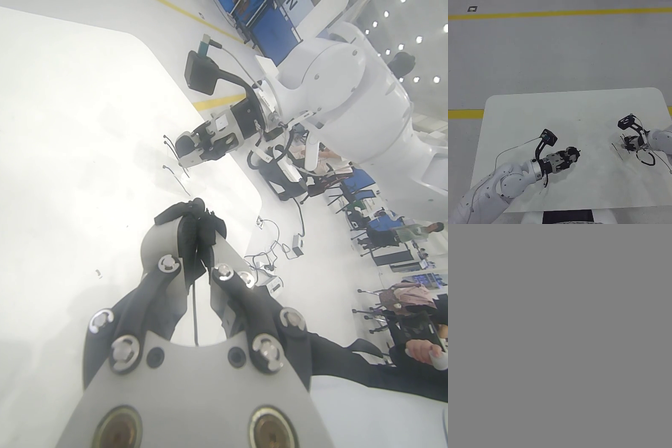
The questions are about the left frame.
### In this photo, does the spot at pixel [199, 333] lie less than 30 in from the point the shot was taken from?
yep

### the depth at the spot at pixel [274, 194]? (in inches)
It's about 105.8 in away.

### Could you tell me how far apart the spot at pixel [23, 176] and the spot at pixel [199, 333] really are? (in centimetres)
About 32.4 cm apart.

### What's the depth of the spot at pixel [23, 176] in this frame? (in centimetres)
That's 19.9 cm.

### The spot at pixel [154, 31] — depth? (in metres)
Somewhere near 1.981 m.

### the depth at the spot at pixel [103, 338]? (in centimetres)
Approximately 6.2 cm.

